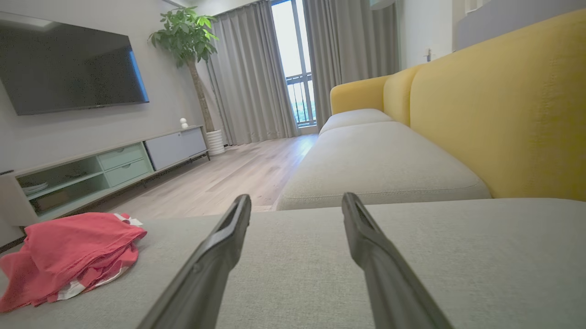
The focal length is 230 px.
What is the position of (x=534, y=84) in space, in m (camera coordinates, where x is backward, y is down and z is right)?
(-0.420, -0.195, 0.476)

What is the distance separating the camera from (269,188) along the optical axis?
5.550ft

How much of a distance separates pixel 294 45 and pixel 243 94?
3.633 ft

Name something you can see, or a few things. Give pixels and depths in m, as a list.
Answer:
- TV cabinet (105,169): 1.842 m
- garment (68,256): 0.341 m

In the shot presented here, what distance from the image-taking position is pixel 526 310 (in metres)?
0.19

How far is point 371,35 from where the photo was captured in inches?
120.96

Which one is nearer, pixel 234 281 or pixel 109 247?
pixel 234 281

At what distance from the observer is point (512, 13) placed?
0.85 m

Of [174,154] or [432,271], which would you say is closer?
[432,271]

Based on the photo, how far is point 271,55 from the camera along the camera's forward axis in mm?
3487

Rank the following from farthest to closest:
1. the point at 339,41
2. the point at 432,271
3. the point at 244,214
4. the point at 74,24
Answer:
the point at 339,41 > the point at 74,24 > the point at 432,271 > the point at 244,214

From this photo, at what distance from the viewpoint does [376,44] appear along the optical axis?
3.10 metres

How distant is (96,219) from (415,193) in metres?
0.70

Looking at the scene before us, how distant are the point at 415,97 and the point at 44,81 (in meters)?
2.69

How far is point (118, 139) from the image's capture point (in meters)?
2.29

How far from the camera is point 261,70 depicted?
3596 millimetres

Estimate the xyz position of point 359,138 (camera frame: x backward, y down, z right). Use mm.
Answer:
(-1074, -211, 312)

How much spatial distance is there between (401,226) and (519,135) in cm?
37.7
